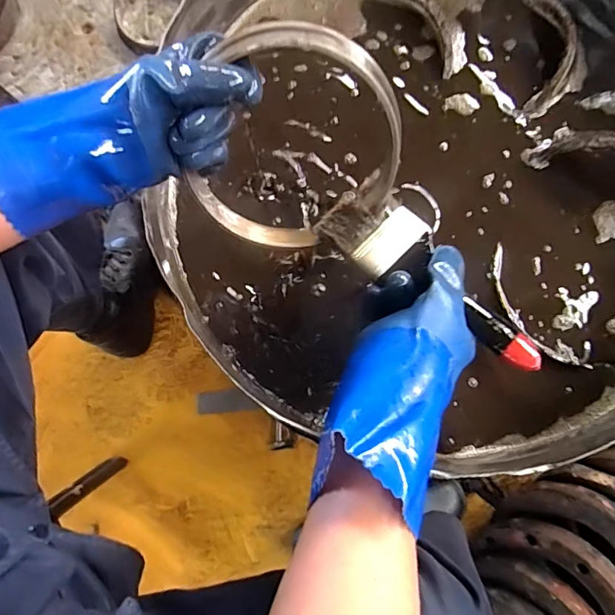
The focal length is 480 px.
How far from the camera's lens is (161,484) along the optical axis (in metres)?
0.770

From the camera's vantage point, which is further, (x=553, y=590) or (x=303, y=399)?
(x=553, y=590)

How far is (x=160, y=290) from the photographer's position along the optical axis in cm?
80.9

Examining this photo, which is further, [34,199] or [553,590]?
[553,590]

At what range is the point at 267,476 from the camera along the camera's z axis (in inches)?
30.16

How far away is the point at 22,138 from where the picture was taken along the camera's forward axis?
0.319 m

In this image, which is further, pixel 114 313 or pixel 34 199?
pixel 114 313

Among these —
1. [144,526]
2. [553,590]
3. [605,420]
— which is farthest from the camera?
[144,526]

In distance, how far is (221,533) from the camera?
2.465ft

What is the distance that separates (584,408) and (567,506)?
25.6cm

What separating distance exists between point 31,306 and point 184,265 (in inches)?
5.49

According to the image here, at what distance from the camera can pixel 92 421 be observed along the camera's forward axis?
0.788m

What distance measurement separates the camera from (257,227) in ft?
1.414

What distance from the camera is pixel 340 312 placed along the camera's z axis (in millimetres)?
482

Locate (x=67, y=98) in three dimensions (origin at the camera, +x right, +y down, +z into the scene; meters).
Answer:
(-0.165, -0.143, 0.332)

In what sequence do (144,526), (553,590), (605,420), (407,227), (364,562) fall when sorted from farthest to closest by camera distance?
(144,526)
(553,590)
(605,420)
(407,227)
(364,562)

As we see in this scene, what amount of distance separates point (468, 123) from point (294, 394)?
0.339 m

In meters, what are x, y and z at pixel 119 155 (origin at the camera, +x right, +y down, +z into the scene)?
(-0.132, -0.107, 0.341)

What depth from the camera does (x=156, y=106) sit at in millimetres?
322

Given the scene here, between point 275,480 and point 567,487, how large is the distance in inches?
16.43

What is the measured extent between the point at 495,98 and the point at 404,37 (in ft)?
0.406

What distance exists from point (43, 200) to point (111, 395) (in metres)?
0.528

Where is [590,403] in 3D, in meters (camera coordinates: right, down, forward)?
(0.270, 0.092, 0.462)
